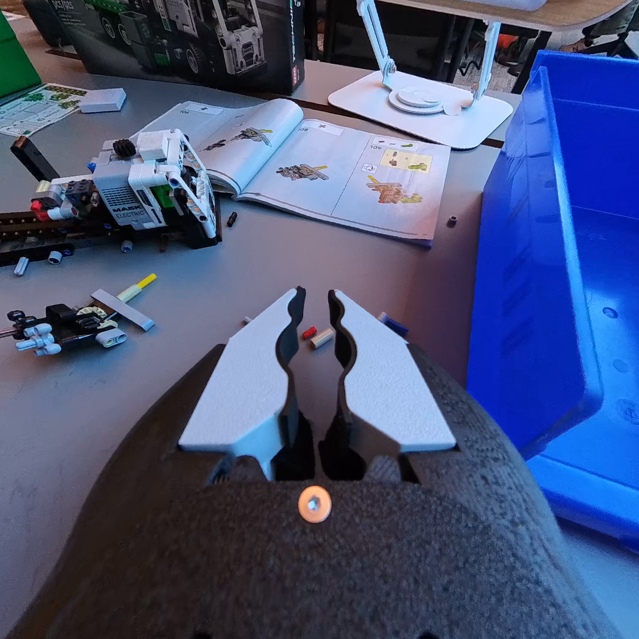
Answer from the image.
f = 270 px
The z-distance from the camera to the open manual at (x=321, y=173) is 29.0 cm.
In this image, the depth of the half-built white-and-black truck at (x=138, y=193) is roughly 18.6 cm.
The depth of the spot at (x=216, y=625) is 3.7 cm.
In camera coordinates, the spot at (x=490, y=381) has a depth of 13.3 cm.
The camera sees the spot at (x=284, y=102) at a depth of 33.5 cm.
